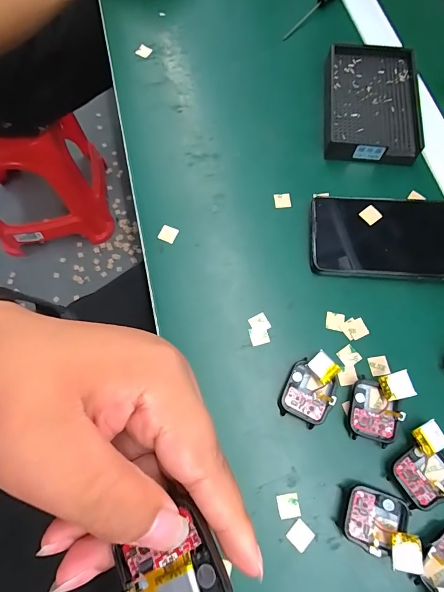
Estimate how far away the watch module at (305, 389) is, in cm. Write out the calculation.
Endpoints: (324, 352), (293, 416)
Real span ≈ 5.6 cm
Apparent span = √((324 - 293)² + (416 - 352)²) = 71 px
Focal length ≈ 350 px
Depth = focal length × real span / apparent span = 350 × 5.6 / 71 = 27.6 cm
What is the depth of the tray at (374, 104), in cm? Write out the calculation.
Endpoints: (375, 45), (375, 163)
Real span ≈ 12.4 cm
Apparent span = 163 - 45 = 118 px
Depth = focal length × real span / apparent span = 350 × 12.4 / 118 = 36.8 cm
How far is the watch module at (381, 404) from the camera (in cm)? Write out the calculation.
Endpoints: (383, 375), (383, 447)
Real span ≈ 5.6 cm
Apparent span = 447 - 375 = 72 px
Depth = focal length × real span / apparent span = 350 × 5.6 / 72 = 27.2 cm
